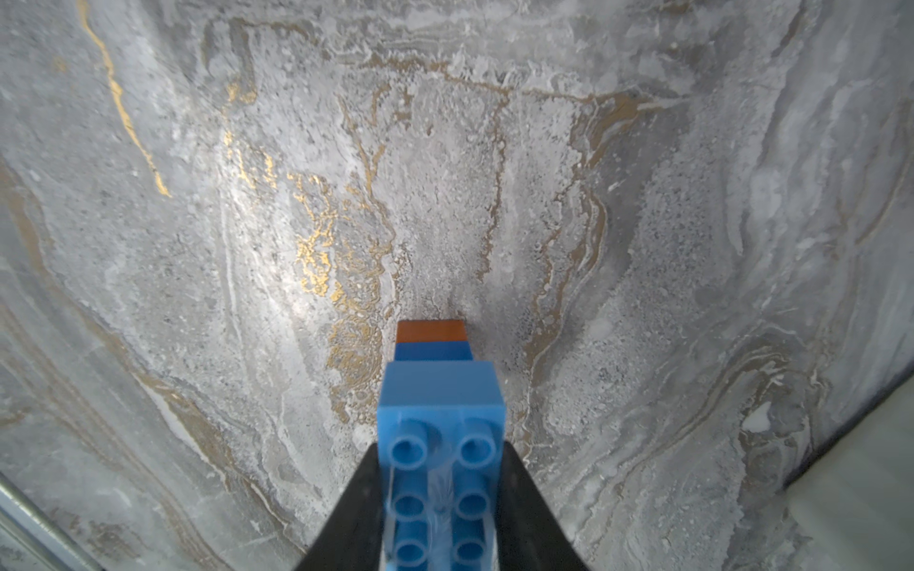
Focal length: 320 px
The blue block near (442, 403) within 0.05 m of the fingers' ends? Yes.
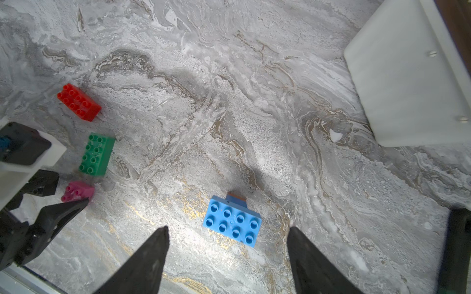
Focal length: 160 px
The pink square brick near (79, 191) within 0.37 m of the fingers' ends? Yes.
